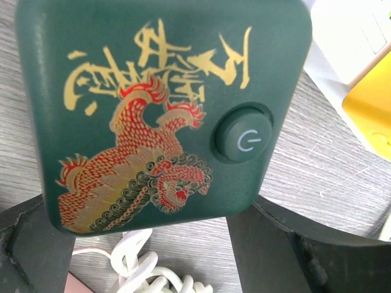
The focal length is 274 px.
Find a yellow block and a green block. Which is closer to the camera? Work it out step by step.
Yellow block: pixel (388, 120), depth ≈ 11.9 cm
Green block: pixel (161, 107), depth ≈ 6.2 cm
Comparison: 6.2 < 11.9
Closer: green block
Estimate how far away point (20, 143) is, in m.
0.141
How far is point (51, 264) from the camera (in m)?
0.105
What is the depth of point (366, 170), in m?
0.228
